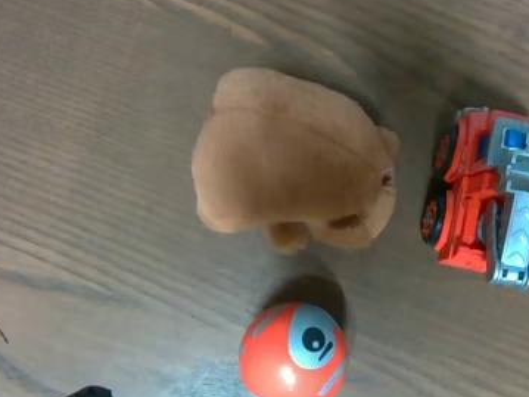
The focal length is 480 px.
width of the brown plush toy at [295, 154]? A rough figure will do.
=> 4 in.
